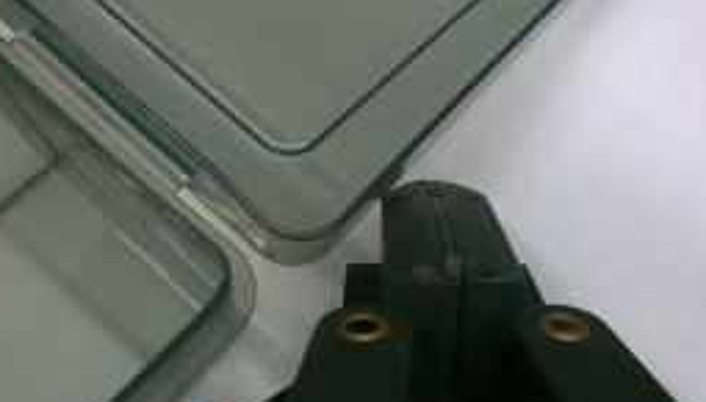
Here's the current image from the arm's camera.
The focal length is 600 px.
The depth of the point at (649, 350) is 11.2 cm.
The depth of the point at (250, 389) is 10.3 cm.
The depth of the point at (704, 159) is 12.8 cm.
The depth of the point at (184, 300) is 10.5 cm.
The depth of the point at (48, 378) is 9.9 cm.
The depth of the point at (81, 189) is 11.0 cm.
